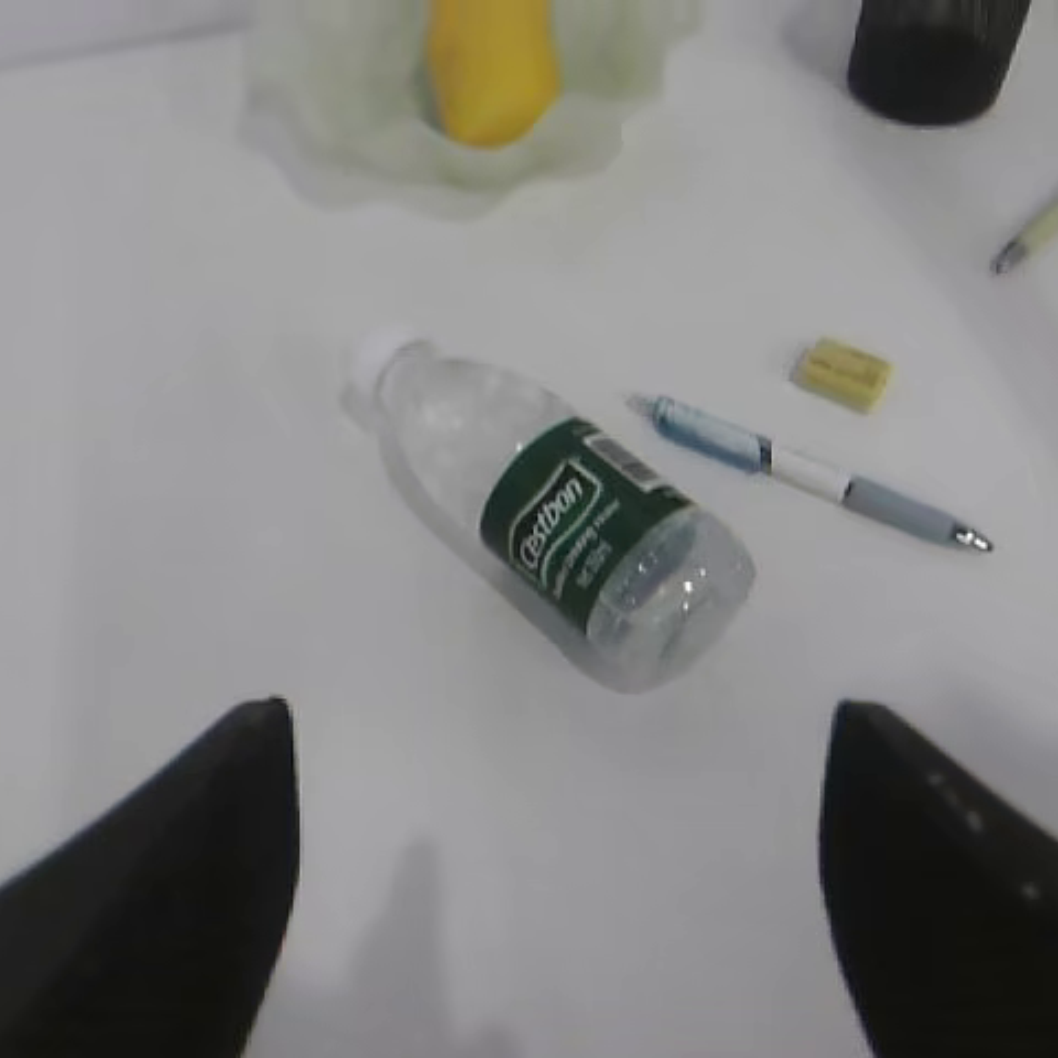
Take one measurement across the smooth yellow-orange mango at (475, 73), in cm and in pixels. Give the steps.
Real size ~ 6.3 cm
Edge pixels: (428, 73), (558, 73)
Apparent size = 558 - 428 = 130 px
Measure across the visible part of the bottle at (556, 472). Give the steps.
Real size ~ 5.6 cm
Edge pixels: (485, 546), (598, 431)
Apparent size = sqrt((598 - 485)**2 + (546 - 431)**2) = 161 px
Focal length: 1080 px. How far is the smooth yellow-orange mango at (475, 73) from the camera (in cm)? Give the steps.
Depth = focal length * real size / apparent size = 1080 * 6.3 / 130 = 52.3 cm
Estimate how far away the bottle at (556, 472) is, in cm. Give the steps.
Depth = focal length * real size / apparent size = 1080 * 5.6 / 161 = 37.6 cm
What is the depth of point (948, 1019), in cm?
8.8
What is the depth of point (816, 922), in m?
0.33
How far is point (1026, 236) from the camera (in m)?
0.49
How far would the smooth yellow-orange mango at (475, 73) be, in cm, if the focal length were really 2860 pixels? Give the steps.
Depth = focal length * real size / apparent size = 2860 * 6.3 / 130 = 138.6 cm
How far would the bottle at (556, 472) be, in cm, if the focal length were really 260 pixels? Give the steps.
Depth = focal length * real size / apparent size = 260 * 5.6 / 161 = 9.0 cm
